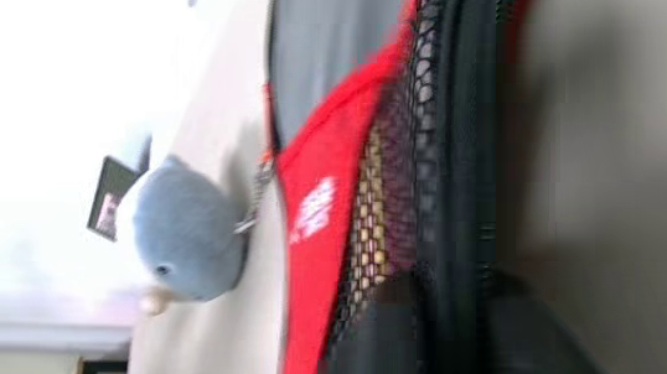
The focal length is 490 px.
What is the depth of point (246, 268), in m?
0.34
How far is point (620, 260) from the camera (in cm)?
9.2
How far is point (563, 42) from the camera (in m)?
0.11
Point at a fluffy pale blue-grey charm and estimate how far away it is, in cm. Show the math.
Location: (189, 247)
Endpoints: (137, 183), (236, 282)
Size in the image = sqrt((236 - 137)^2 + (282 - 183)^2) = 140 px
Real size ≈ 8.9 cm
Distance from the camera = focal length * real size / size in the image = 490 * 8.9 / 140 = 31.1 cm
